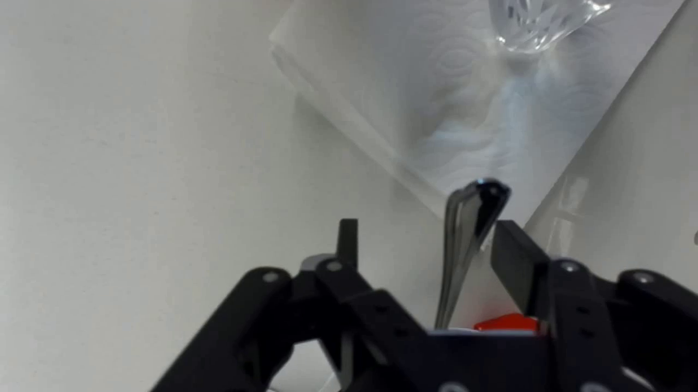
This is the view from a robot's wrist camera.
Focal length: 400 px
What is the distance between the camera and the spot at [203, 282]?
8.7 in.
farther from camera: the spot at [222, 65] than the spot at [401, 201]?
nope
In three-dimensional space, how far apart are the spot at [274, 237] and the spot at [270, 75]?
approx 3.5 in
